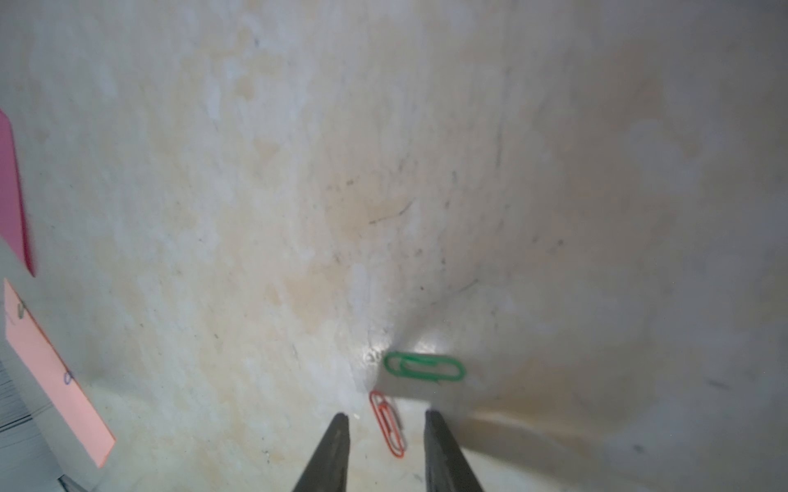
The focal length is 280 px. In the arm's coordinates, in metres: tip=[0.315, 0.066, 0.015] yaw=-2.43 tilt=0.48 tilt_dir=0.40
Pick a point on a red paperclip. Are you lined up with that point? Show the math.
Red paperclip: at (388, 423)
Where the gripper would land: (396, 409)
Offset right in the picture ≈ -0.003 m
Offset up in the picture ≈ -0.008 m
Picture right, in the arm's axes = (cos(yaw), sin(yaw)) = (cos(-2.43), sin(-2.43)) = (-0.757, -0.653)
Picture up, in the arm's axes = (-sin(yaw), cos(yaw)) = (0.653, -0.757)
Move = offset right × picture right + offset up × picture up = -0.003 × (-0.757, -0.653) + (-0.008) × (0.653, -0.757) = (-0.003, 0.008) m
New position = tip + move = (0.315, 0.066) + (-0.003, 0.008) = (0.312, 0.074) m
Length of the move = √((-0.003)² + 0.008²) = 0.009 m
Lined up (within 0.02 m)? 0.009 < 0.02, so yes
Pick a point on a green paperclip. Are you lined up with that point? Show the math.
Green paperclip: at (424, 365)
Where the gripper would land: (396, 409)
Offset right in the picture ≈ 0.010 m
Offset up in the picture ≈ 0.021 m
Picture right, in the arm's axes = (cos(yaw), sin(yaw)) = (cos(-2.43), sin(-2.43)) = (-0.757, -0.653)
Picture up, in the arm's axes = (-sin(yaw), cos(yaw)) = (0.653, -0.757)
Move = offset right × picture right + offset up × picture up = 0.010 × (-0.757, -0.653) + 0.021 × (0.653, -0.757) = (0.006, -0.022) m
New position = tip + move = (0.315, 0.066) + (0.006, -0.022) = (0.321, 0.044) m
Length of the move = √(0.006² + (-0.022)²) = 0.023 m
Lined up (within 0.02 m)? 0.023 ≥ 0.02, so no
